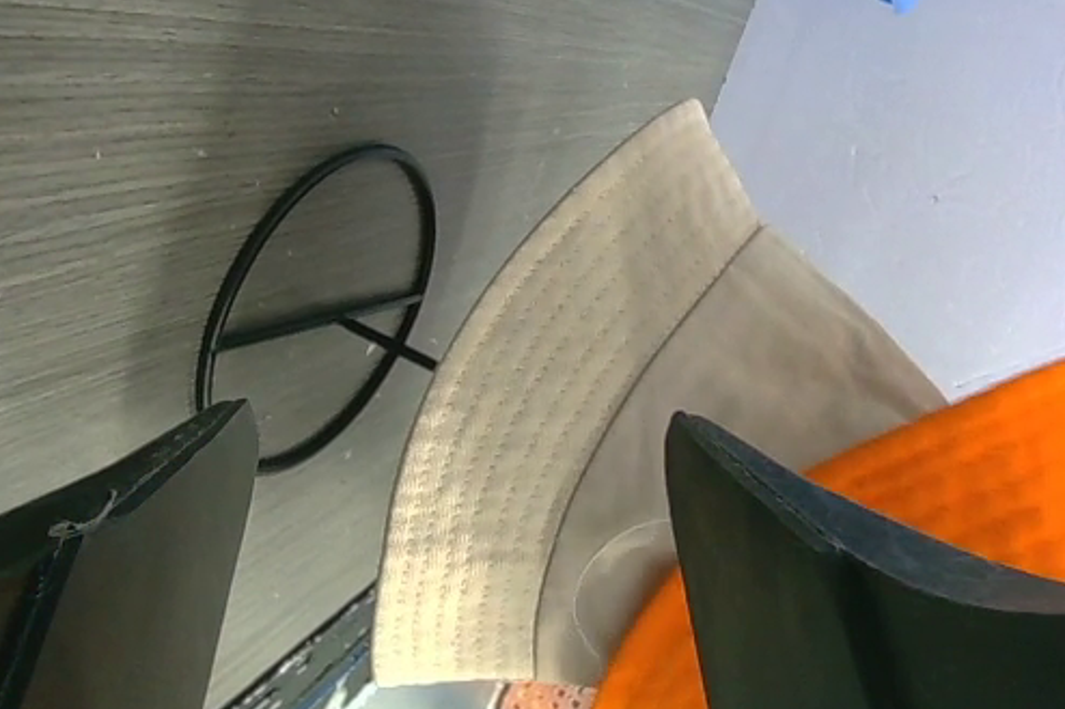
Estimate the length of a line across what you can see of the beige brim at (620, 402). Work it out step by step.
Real size ≈ 16.2 cm
Edges: (378, 597), (800, 259)
Apparent size = sqrt((800 - 378)^2 + (597 - 259)^2) = 541 px
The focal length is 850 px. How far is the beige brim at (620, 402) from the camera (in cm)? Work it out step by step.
Depth = focal length * real size / apparent size = 850 * 16.2 / 541 = 25.5 cm
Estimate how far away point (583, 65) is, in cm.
46.5
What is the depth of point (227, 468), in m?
0.132
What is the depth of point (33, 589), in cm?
7.3
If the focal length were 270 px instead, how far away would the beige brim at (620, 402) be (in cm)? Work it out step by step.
Depth = focal length * real size / apparent size = 270 * 16.2 / 541 = 8.1 cm
